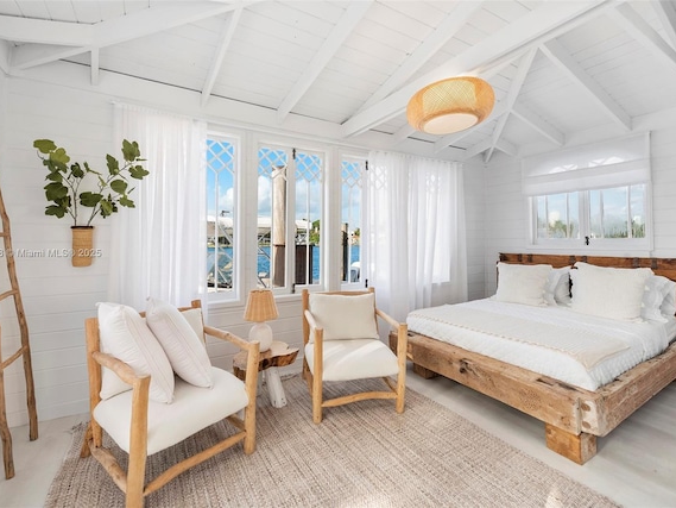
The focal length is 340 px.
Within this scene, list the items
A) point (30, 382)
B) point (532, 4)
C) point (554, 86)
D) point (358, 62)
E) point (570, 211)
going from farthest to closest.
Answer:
1. point (570, 211)
2. point (554, 86)
3. point (358, 62)
4. point (532, 4)
5. point (30, 382)

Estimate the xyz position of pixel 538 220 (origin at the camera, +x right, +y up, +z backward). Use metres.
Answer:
(2.50, 0.42, -4.33)

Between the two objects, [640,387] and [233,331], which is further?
[233,331]

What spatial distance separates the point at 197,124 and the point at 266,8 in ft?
3.54

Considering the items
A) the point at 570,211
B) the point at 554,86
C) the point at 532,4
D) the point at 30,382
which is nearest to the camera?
the point at 30,382

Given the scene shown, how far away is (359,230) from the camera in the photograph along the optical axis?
3.93 meters

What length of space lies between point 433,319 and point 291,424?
4.87 ft

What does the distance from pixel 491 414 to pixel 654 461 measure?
0.86m

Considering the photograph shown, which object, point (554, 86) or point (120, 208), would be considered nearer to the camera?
point (120, 208)

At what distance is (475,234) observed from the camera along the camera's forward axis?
4.87m

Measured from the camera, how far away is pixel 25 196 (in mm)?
2261

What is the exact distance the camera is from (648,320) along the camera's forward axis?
2.92 meters

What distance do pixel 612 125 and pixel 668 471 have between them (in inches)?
126

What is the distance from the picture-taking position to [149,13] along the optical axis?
2.06 m

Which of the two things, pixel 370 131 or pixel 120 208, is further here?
pixel 370 131

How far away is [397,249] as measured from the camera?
3.92 meters

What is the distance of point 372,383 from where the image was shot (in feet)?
9.74

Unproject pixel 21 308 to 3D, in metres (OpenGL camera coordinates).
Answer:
(-1.92, -0.33, -2.02)

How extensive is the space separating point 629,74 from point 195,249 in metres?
3.99

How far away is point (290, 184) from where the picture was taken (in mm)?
3451

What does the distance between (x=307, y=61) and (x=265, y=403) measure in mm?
2719

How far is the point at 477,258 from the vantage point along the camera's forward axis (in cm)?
488

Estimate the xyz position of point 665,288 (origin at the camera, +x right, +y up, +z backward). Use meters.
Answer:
(2.92, -0.31, -3.12)
